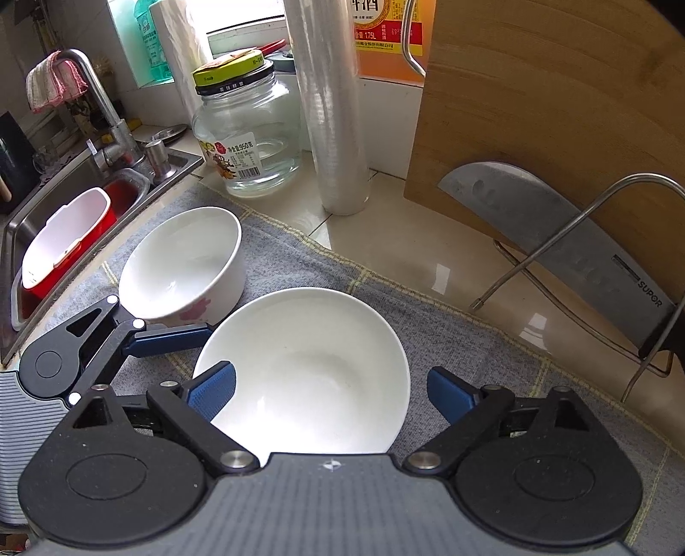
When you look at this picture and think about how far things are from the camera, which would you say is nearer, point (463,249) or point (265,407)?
Point (265,407)
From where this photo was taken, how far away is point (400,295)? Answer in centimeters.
Around 23.0 cm
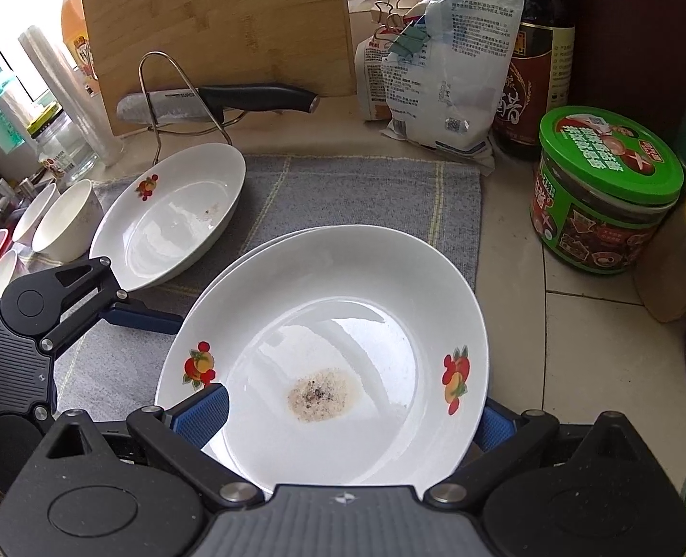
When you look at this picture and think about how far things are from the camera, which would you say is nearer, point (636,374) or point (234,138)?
Point (636,374)
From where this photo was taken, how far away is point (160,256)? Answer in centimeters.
Around 29.7 cm
